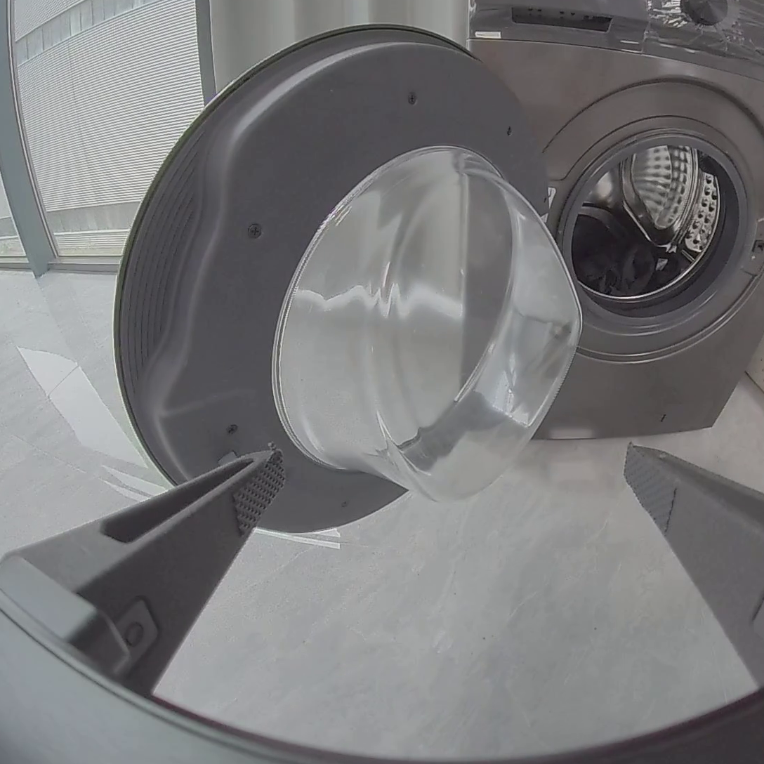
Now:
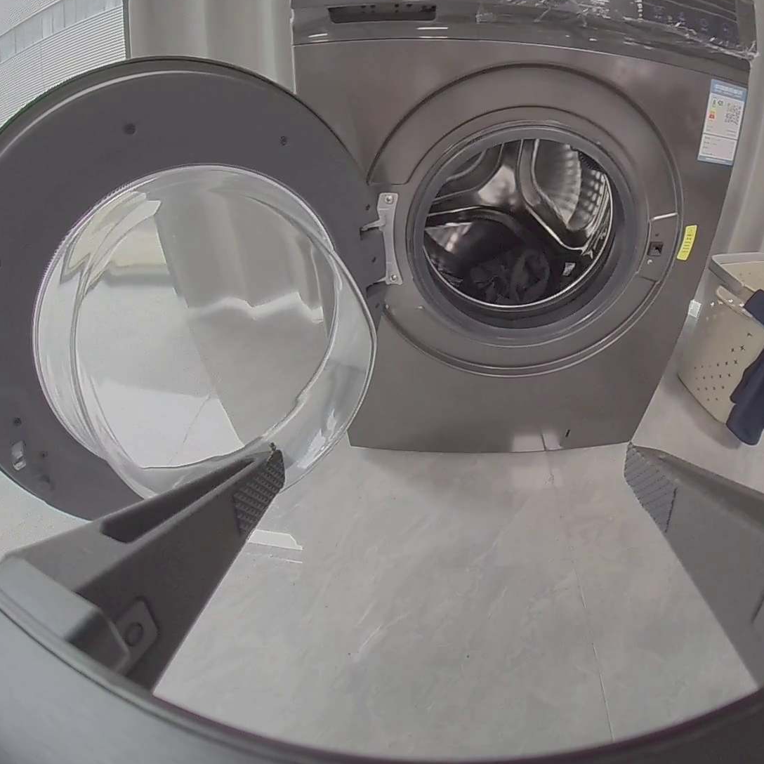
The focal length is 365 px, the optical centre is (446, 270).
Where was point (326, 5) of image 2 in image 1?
[505, 5]
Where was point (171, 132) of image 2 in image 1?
[442, 108]
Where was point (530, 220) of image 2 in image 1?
[625, 217]
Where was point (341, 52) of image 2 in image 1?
[518, 51]
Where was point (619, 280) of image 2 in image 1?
[727, 273]
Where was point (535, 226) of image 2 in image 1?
[630, 223]
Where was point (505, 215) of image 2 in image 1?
[603, 211]
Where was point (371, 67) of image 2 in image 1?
[547, 68]
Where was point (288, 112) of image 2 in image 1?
[513, 105]
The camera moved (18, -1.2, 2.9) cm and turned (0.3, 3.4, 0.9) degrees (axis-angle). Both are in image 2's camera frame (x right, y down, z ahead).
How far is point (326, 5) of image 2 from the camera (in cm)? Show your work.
Match in image 1: (505, 5)
Lens distortion: too large to triangulate
Estimated depth ~ 33.5 cm
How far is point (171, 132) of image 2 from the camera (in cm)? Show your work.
Match in image 1: (442, 108)
Lens distortion: too large to triangulate
Estimated depth ~ 21.7 cm
